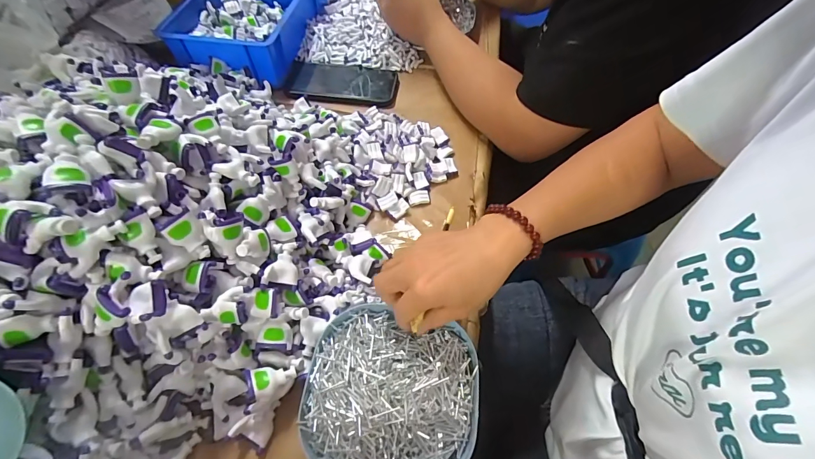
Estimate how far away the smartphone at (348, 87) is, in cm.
56.8
